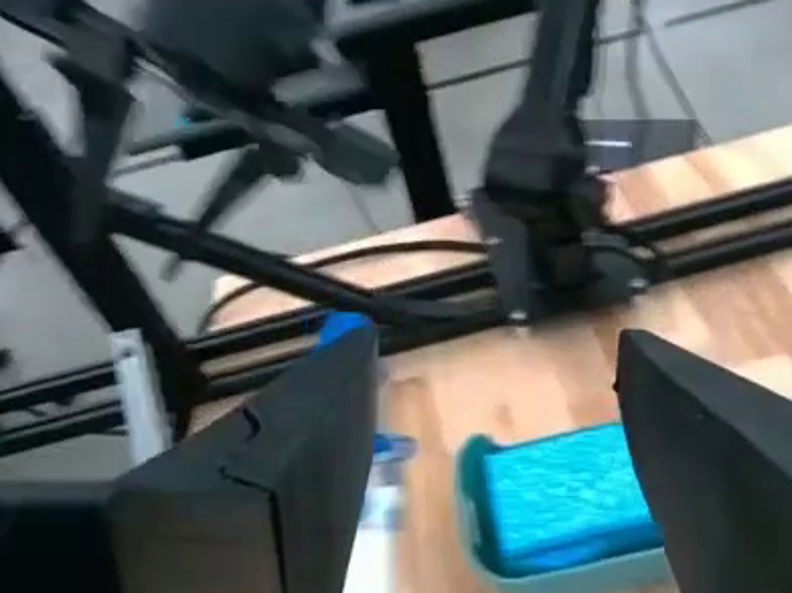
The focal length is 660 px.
[INFO] end effector approach offset of the sponge near (570, 492) (centimetres): 22
[INFO] the sponge near (570, 492) side relative to gripper (left/right): right
[INFO] Vertical TCP aim correction toward the sponge near (570, 492) (wrist cam): down
